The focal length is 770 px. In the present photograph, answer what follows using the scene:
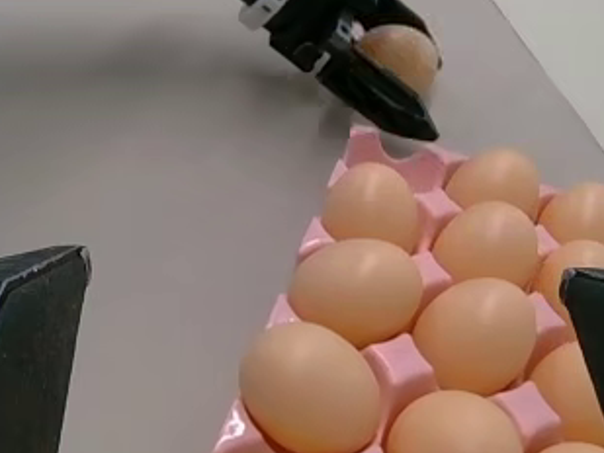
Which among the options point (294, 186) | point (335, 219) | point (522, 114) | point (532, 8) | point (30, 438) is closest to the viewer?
point (30, 438)

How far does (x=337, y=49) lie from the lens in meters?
0.39

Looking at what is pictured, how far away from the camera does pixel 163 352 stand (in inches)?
11.51

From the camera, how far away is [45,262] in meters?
0.09

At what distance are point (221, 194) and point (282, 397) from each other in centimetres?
14.5

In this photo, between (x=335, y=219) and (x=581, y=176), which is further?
(x=581, y=176)

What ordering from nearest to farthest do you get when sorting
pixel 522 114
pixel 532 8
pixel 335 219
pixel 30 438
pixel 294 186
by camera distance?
pixel 30 438, pixel 335 219, pixel 294 186, pixel 522 114, pixel 532 8

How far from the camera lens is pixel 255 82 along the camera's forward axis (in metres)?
0.43

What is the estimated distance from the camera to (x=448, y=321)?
27.6cm

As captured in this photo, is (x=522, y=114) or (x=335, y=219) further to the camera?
(x=522, y=114)

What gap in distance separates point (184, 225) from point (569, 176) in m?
0.22

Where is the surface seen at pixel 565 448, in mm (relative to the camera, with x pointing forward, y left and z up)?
(248, -84, -71)

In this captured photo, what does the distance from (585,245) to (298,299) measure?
0.12 metres

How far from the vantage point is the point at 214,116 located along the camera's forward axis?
0.40 metres

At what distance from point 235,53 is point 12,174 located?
0.16m

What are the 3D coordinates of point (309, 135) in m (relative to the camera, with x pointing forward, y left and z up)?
(0.409, -0.004, 0.048)

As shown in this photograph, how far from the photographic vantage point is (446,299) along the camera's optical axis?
28.3cm

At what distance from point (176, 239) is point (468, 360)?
0.445 ft

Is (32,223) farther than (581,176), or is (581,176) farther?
(581,176)

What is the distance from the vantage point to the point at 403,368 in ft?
0.86

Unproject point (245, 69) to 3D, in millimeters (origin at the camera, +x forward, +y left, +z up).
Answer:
(441, 32, 90)

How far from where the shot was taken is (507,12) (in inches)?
22.35

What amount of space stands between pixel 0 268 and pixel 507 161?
0.978ft
